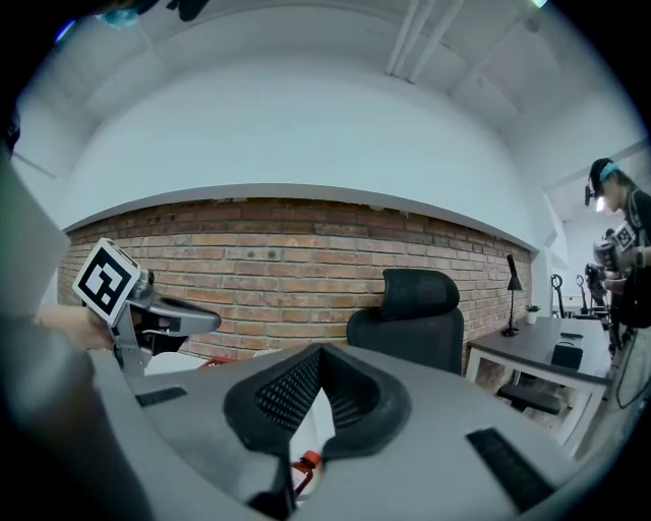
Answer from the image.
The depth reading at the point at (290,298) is 22.1 in.
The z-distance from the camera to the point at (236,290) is 21.2 in.
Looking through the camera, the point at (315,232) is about 23.8 in away.
